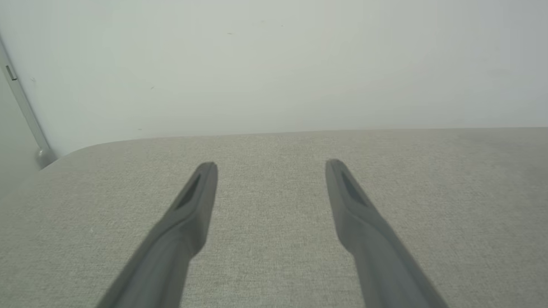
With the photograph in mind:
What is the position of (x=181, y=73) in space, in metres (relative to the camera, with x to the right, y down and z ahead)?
(-0.225, -0.198, 0.674)

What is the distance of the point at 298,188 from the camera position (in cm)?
34.3

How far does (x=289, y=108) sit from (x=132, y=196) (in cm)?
44.9

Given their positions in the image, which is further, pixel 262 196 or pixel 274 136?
pixel 274 136

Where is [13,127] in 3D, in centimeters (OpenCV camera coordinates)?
(-65.7, -6.5, 68.3)

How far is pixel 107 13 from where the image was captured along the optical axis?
61.4 cm

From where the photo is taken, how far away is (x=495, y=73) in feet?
2.073

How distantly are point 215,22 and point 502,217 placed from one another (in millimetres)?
624

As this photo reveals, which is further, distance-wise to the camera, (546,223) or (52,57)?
(52,57)

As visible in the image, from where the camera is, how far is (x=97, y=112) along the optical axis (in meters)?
0.738

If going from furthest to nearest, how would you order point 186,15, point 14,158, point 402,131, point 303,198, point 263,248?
point 14,158 > point 186,15 > point 402,131 > point 303,198 > point 263,248

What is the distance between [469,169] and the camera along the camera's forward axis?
0.359m

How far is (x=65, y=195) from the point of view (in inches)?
14.45

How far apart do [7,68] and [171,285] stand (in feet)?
2.948

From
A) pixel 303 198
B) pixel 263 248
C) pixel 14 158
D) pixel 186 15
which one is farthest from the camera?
pixel 14 158

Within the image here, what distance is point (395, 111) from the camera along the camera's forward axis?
0.692 meters

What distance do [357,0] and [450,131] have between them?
0.340 metres

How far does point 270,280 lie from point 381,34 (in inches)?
23.12

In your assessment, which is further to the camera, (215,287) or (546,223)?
(546,223)

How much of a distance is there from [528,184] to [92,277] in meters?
0.497

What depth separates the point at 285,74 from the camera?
0.661 meters

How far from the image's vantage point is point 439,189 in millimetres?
325

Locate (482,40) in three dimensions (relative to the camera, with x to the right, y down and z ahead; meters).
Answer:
(0.486, -0.266, 0.599)
